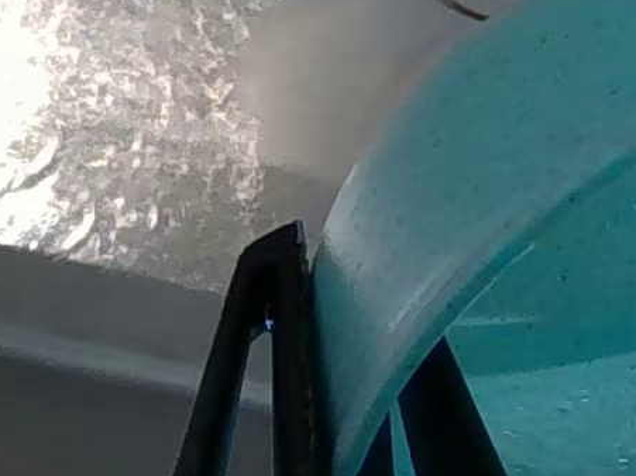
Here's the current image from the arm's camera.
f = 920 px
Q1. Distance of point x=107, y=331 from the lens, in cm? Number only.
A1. 40.9

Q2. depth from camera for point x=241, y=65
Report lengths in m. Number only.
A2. 0.380

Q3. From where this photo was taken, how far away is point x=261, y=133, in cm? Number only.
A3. 39.5

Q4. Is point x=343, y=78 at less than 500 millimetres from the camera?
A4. yes

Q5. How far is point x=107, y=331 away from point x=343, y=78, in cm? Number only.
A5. 15.2

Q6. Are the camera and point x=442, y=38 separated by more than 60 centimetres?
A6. no

